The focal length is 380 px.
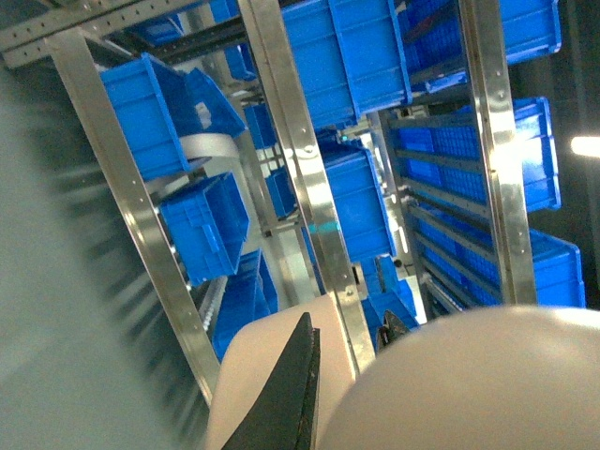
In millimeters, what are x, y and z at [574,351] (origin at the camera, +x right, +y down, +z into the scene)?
(42, 19, 59)

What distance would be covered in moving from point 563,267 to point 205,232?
1.170m

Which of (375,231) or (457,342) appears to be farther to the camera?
(375,231)

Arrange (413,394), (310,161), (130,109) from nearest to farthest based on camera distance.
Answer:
1. (413,394)
2. (310,161)
3. (130,109)

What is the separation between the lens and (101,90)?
3.498 feet

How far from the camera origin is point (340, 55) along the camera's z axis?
102.4cm

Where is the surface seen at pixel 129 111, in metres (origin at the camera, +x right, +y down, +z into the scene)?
(-0.524, -0.362, 1.093)

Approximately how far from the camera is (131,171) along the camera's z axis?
1124mm

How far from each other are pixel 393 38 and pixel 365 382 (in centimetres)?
114.1

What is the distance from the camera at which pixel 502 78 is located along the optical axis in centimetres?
97.1

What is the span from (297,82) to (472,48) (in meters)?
0.488

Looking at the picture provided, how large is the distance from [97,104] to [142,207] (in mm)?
319

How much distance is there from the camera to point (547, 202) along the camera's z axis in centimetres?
115.7

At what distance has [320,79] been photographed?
41.53 inches

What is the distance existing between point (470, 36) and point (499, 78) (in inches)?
5.42

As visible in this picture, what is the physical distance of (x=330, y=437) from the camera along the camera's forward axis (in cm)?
6.4

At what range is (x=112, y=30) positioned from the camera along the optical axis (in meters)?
1.104

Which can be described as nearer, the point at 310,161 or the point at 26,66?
the point at 310,161

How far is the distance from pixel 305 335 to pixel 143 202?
3.796 ft

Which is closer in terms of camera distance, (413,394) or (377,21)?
(413,394)

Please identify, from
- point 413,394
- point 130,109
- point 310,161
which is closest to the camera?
point 413,394

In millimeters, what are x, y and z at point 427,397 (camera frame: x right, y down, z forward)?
(19, 26, 61)

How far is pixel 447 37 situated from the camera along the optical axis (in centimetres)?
120.4
